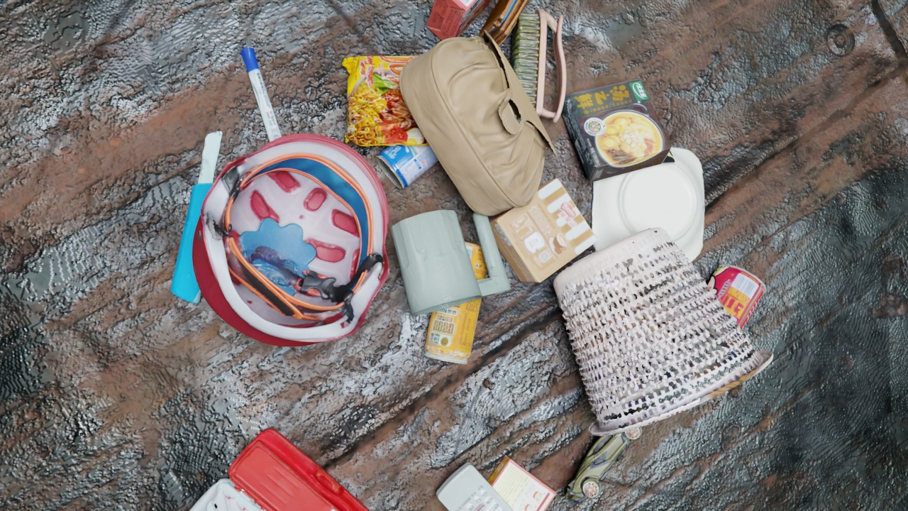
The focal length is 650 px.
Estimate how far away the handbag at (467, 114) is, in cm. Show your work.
Edge pixels: (433, 46), (527, 203)
True span: about 20.8 cm
Span in the image = sqrt((527 - 433)^2 + (203 - 46)^2) = 183 px
Depth = focal length * true span / span in the image = 650 * 20.8 / 183 = 73.9 cm
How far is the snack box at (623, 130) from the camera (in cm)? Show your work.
Edge pixels: (572, 140), (657, 117)
True span: about 11.4 cm
Span in the image = sqrt((657 - 572)^2 + (140 - 117)^2) = 88 px
Depth = focal length * true span / span in the image = 650 * 11.4 / 88 = 84.2 cm
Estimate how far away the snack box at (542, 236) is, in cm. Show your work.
Edge pixels: (504, 258), (578, 209)
True span: about 11.1 cm
Span in the image = sqrt((578 - 504)^2 + (258 - 209)^2) = 89 px
Depth = focal length * true span / span in the image = 650 * 11.1 / 89 = 81.1 cm
